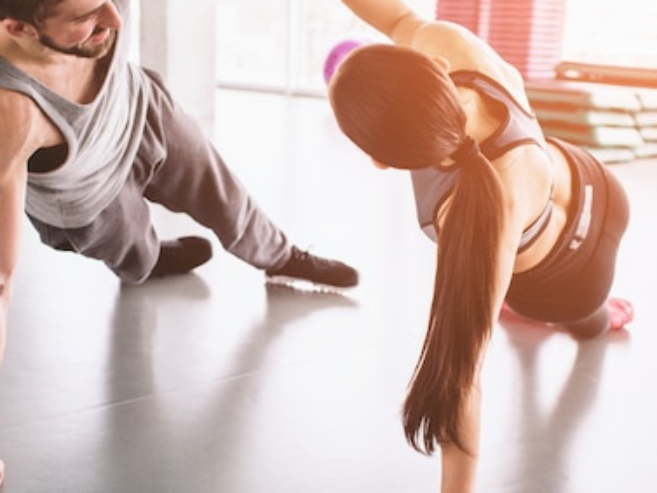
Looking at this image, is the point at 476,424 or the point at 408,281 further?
the point at 408,281

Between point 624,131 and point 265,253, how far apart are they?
10.6ft

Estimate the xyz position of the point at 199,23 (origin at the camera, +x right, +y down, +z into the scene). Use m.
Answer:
(-0.80, -1.38, 5.59)

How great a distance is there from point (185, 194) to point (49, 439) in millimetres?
847

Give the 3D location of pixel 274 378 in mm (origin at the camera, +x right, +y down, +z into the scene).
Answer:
(-122, 299, 2067)

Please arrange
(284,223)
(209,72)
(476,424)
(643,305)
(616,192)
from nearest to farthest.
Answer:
(476,424) < (616,192) < (643,305) < (284,223) < (209,72)

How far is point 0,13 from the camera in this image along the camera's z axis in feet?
4.62

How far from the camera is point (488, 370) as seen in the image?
2.15m

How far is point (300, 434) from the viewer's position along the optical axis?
180 cm

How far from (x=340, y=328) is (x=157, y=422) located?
0.70m

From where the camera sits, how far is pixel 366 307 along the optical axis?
258 cm

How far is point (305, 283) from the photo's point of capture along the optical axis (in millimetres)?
2758

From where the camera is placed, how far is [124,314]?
247cm

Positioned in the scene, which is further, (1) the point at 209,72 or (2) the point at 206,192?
(1) the point at 209,72

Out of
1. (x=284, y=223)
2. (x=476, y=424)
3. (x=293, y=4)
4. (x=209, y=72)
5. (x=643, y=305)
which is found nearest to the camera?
(x=476, y=424)

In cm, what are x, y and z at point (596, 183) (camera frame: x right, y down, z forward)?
(59, -14, 203)

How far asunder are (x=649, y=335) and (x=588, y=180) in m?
0.61

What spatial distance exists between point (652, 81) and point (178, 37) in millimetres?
2877

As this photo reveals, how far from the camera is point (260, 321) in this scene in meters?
2.45

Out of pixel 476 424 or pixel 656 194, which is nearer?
pixel 476 424

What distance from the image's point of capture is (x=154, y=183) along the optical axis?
7.71ft

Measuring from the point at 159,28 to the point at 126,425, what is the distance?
4.11 meters

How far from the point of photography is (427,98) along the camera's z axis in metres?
1.27
